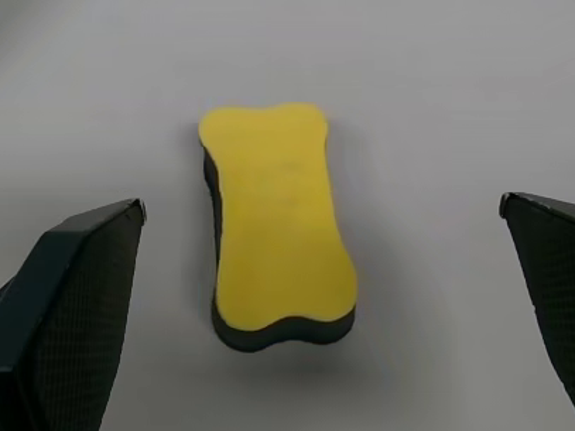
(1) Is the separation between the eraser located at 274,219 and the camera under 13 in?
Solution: yep
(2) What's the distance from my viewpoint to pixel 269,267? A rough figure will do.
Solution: roughly 5 in
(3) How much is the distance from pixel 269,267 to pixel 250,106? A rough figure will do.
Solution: roughly 3 in
